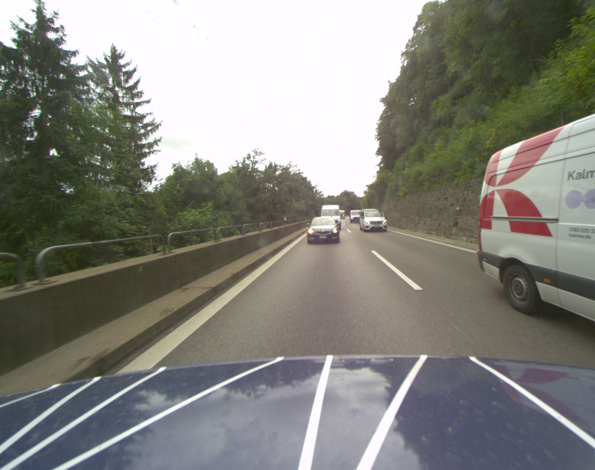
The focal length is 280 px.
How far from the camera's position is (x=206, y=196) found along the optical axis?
21956 millimetres

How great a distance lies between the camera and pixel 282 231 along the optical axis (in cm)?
1764

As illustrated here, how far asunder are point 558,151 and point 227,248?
7.77m

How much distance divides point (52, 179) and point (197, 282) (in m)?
9.97

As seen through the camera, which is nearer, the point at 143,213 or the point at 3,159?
the point at 3,159

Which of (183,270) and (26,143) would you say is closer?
(183,270)

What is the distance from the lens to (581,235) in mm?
2636

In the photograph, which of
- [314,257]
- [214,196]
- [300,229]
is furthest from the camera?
[300,229]

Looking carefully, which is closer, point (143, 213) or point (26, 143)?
point (26, 143)

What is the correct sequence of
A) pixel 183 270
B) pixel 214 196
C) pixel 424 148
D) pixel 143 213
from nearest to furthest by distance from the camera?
pixel 183 270, pixel 143 213, pixel 214 196, pixel 424 148

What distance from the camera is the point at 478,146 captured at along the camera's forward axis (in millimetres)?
12869

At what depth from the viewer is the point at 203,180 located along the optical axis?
21063 millimetres

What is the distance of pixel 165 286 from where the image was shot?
18.2 ft

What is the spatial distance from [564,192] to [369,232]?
64.2 ft

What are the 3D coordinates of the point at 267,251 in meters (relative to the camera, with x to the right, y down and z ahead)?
(-1.22, 0.69, 12.36)

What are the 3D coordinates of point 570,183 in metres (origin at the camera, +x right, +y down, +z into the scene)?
(3.29, -0.61, 2.94)

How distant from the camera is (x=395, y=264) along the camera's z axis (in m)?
8.55

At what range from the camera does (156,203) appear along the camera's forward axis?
1680cm

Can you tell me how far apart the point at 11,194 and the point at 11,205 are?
5.59 ft

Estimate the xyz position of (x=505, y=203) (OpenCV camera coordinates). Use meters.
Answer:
(3.23, -0.48, 3.92)

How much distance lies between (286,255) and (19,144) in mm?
11041

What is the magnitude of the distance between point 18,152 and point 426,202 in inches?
822

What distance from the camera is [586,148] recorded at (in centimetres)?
263
